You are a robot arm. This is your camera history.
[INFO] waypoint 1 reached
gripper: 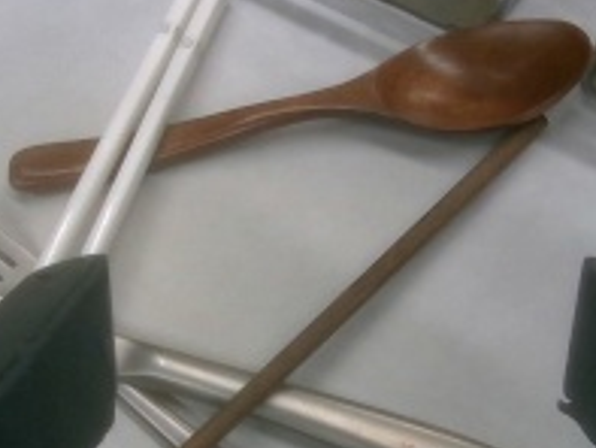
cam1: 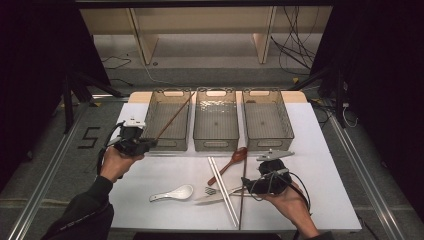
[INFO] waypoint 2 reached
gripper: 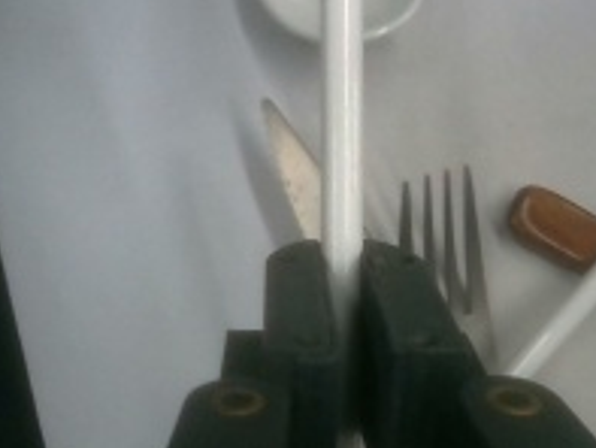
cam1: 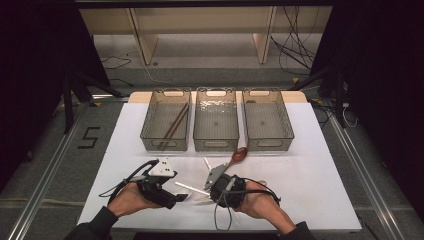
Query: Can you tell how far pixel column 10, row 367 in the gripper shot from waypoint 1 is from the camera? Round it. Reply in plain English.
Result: Approximately 7 centimeters.
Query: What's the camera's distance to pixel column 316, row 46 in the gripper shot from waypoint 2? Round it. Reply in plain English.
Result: Pixel column 316, row 46 in the gripper shot from waypoint 2 sits about 19 centimeters away.
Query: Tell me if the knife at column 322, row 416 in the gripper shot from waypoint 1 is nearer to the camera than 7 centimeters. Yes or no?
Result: no
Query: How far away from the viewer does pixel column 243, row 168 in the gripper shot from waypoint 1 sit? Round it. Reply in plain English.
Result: It's 21 centimeters away.
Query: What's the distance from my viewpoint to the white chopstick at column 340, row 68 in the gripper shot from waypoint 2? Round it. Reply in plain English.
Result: Roughly 9 centimeters from the viewpoint.
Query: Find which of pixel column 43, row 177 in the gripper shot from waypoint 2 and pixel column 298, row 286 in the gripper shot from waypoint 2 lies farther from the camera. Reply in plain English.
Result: Pixel column 43, row 177 in the gripper shot from waypoint 2 lies farther out.
